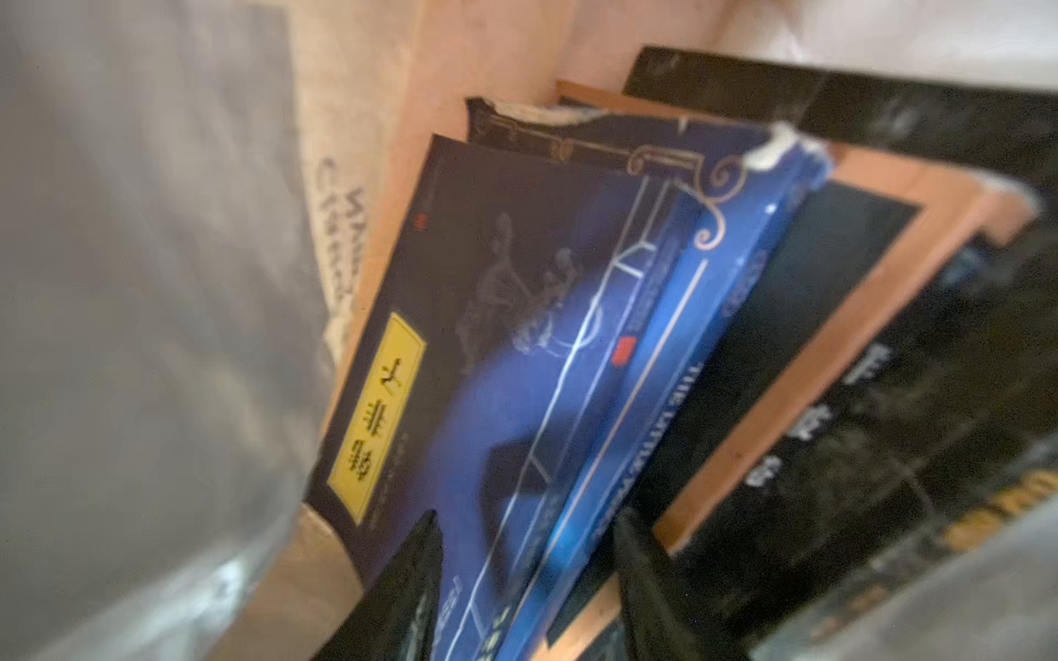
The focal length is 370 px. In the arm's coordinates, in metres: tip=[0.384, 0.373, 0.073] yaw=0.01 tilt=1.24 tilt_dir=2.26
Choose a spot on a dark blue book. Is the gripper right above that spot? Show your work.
Dark blue book: pixel (503, 320)
Going straight down, the gripper lands at: (530, 534)
Offset right in the picture ≈ -0.001 m
Offset up in the picture ≈ 0.055 m
Picture right, in the arm's axes = (cos(yaw), sin(yaw)) = (cos(0.01), sin(0.01)) = (1.000, 0.010)
Picture up, in the arm's axes = (-sin(yaw), cos(yaw)) = (-0.010, 1.000)
Move = offset right * picture right + offset up * picture up = -0.001 * (1.000, 0.010) + 0.055 * (-0.010, 1.000) = (-0.002, 0.055) m
Goal = tip + move = (0.384, 0.373) + (-0.002, 0.055) = (0.382, 0.428) m
Distance to move = sqrt((-0.002)^2 + 0.055^2) = 0.055 m
Lined up (within 0.02 m)? 0.055 >= 0.02, so no
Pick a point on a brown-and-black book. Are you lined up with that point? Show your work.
Brown-and-black book: pixel (848, 297)
Going straight down, the gripper lands at: (530, 534)
Offset right in the picture ≈ 0.067 m
Offset up in the picture ≈ 0.042 m
Picture right, in the arm's axes = (cos(yaw), sin(yaw)) = (cos(0.01), sin(0.01)) = (1.000, 0.010)
Picture up, in the arm's axes = (-sin(yaw), cos(yaw)) = (-0.010, 1.000)
Move = offset right * picture right + offset up * picture up = 0.067 * (1.000, 0.010) + 0.042 * (-0.010, 1.000) = (0.067, 0.043) m
Goal = tip + move = (0.384, 0.373) + (0.067, 0.043) = (0.451, 0.416) m
Distance to move = sqrt(0.067^2 + 0.043^2) = 0.080 m
Lined up (within 0.02 m)? 0.080 >= 0.02, so no
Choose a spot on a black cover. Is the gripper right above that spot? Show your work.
Black cover: pixel (944, 131)
Going straight down, the gripper lands at: (530, 534)
Offset right in the picture ≈ 0.085 m
Offset up in the picture ≈ 0.072 m
Picture right, in the arm's axes = (cos(yaw), sin(yaw)) = (cos(0.01), sin(0.01)) = (1.000, 0.010)
Picture up, in the arm's axes = (-sin(yaw), cos(yaw)) = (-0.010, 1.000)
Move = offset right * picture right + offset up * picture up = 0.085 * (1.000, 0.010) + 0.072 * (-0.010, 1.000) = (0.084, 0.073) m
Goal = tip + move = (0.384, 0.373) + (0.084, 0.073) = (0.468, 0.446) m
Distance to move = sqrt(0.084^2 + 0.073^2) = 0.111 m
Lined up (within 0.02 m)? 0.111 >= 0.02, so no
